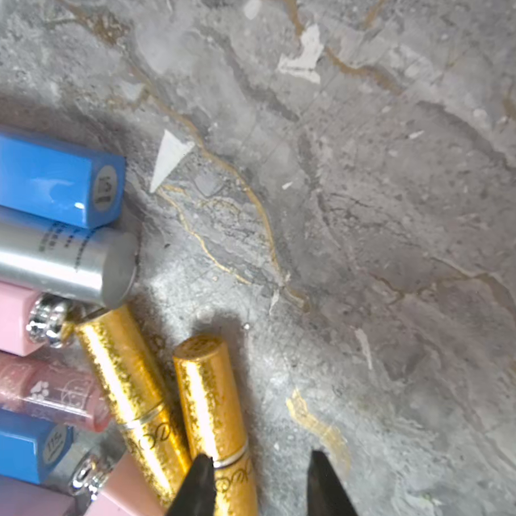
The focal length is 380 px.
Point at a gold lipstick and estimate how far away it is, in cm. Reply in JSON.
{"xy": [215, 429], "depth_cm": 11.8}
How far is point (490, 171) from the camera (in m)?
0.105
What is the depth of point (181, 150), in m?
0.118
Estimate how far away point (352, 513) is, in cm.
7.3
